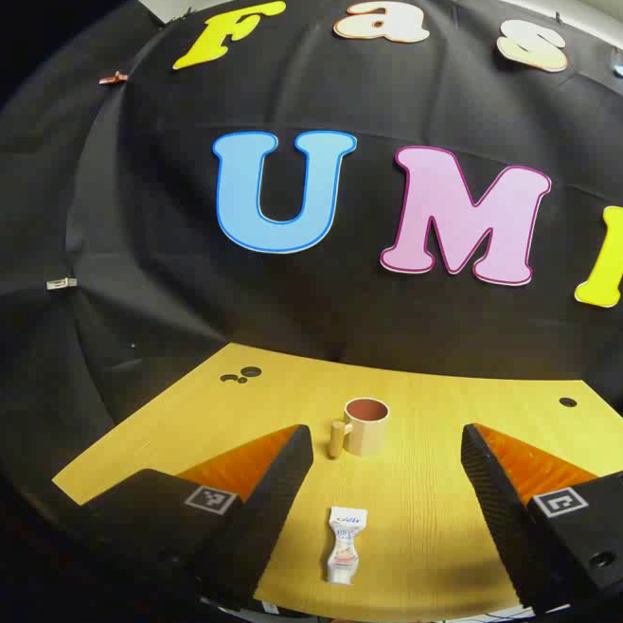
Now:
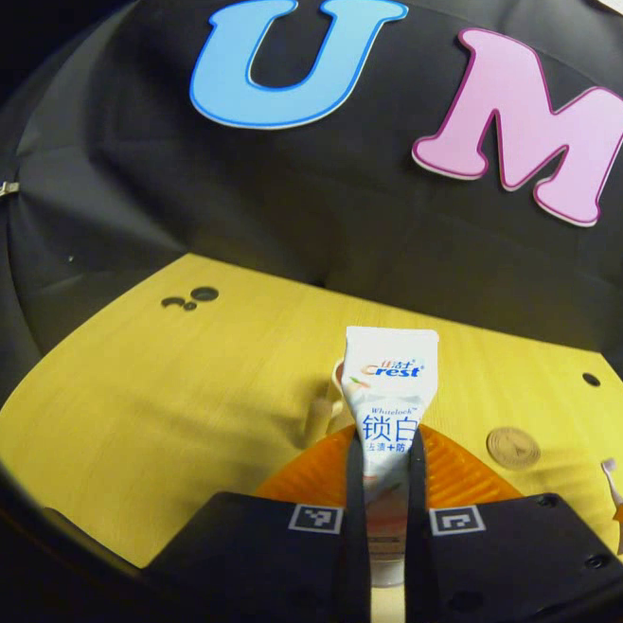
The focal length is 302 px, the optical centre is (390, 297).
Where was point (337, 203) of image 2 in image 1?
[337, 300]
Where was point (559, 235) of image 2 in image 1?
[504, 296]
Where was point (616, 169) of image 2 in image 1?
[538, 232]
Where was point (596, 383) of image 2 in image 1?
[573, 404]
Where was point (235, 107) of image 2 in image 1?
[256, 237]
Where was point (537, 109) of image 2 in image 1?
[461, 206]
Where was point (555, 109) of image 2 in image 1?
[475, 201]
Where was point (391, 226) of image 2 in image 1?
[378, 312]
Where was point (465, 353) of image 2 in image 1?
[451, 400]
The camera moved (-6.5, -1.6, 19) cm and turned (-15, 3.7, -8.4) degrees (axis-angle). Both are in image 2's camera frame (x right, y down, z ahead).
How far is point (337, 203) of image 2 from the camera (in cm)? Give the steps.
Match in image 1: (337, 300)
Lens distortion: too large to triangulate
Depth by eye ≈ 45.3 cm
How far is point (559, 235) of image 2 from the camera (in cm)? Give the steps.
Match in image 1: (504, 296)
Lens distortion: too large to triangulate
Depth by eye ≈ 44.6 cm
